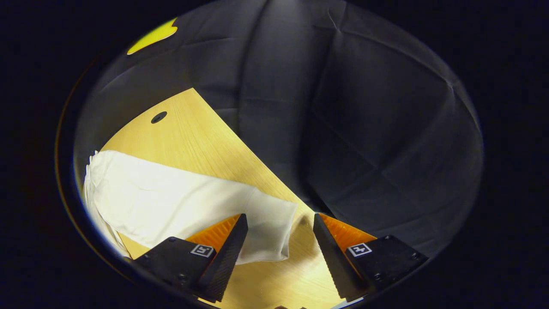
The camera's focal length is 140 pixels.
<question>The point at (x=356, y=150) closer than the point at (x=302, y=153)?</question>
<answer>yes</answer>
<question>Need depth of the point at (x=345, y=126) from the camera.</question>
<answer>359 millimetres</answer>
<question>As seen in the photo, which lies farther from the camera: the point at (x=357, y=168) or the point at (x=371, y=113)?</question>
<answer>the point at (x=357, y=168)</answer>
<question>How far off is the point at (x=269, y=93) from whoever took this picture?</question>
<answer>445 millimetres</answer>
